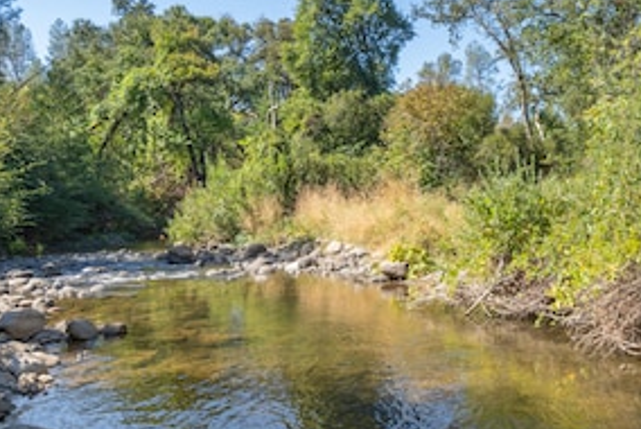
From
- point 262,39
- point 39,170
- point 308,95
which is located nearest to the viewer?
point 39,170

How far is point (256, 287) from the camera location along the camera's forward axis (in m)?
15.3

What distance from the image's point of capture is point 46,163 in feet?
78.0

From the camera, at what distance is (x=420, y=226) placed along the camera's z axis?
51.8 ft

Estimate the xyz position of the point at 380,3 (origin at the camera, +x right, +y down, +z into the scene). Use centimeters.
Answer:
(336, -1140, 3733)

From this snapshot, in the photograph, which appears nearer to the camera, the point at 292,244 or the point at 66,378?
the point at 66,378

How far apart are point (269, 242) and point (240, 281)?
18.4 feet

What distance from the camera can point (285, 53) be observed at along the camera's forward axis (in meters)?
37.9

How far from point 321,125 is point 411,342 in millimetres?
22835

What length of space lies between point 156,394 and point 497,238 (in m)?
5.59

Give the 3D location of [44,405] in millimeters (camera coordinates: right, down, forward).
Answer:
(-2689, 1908, 7561)

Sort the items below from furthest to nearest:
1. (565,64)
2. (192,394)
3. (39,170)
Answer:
(39,170) → (565,64) → (192,394)

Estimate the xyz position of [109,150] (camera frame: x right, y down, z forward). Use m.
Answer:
(-8.99, -2.85, 32.64)

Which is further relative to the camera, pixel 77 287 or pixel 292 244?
pixel 292 244

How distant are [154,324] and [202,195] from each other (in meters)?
14.2

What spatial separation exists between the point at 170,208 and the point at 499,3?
54.5 feet

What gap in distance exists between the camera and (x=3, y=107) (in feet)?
81.5

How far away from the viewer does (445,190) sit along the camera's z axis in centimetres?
1712

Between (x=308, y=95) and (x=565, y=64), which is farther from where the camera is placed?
(x=308, y=95)

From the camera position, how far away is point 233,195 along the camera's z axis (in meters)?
24.6

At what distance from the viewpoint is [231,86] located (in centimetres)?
4267

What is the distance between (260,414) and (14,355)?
3.88 m

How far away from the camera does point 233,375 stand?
8392 millimetres
